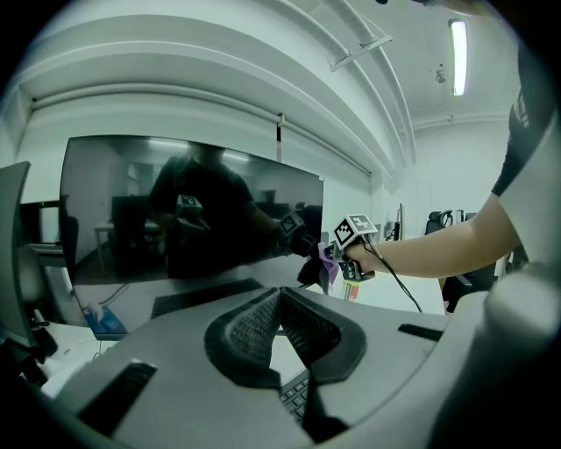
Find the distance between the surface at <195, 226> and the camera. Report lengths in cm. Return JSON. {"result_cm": 21}
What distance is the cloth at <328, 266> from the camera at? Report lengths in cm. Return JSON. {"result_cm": 41}
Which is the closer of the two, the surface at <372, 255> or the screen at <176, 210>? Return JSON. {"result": "screen at <176, 210>"}
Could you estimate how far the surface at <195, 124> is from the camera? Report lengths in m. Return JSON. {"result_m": 0.52}
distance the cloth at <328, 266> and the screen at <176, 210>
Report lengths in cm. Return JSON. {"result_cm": 43}
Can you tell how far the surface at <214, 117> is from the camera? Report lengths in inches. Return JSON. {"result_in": 22}
